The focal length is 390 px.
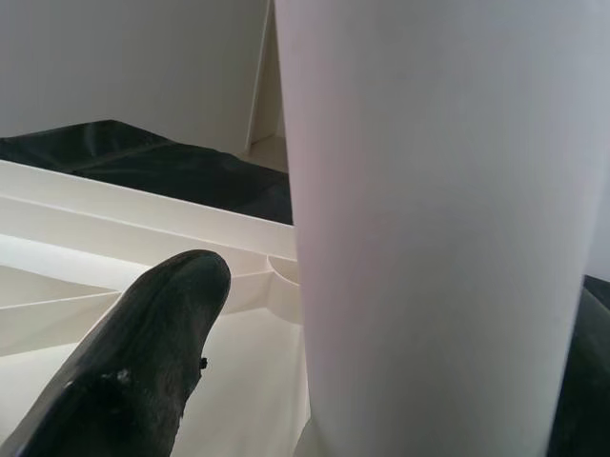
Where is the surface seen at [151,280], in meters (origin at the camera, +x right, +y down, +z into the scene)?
(-0.030, 0.011, 0.075)

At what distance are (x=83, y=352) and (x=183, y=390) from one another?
0.021 metres

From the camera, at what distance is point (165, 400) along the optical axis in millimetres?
67

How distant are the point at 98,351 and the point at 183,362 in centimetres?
1.8

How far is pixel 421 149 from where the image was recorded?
0.150 feet

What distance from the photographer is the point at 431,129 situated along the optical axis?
1.76 inches

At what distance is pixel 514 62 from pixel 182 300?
6.5 centimetres

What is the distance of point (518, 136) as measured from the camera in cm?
4.4

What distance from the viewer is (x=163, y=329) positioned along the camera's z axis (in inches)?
2.65

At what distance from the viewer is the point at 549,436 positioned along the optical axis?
0.061 meters

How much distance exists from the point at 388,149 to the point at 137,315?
1.92 inches

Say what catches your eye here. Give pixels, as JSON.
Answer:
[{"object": "leg", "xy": [429, 237]}]

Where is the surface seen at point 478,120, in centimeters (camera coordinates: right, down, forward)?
(2.0, -1.2, 4.4)

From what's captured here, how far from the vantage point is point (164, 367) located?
0.067 metres

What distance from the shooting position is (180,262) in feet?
0.276
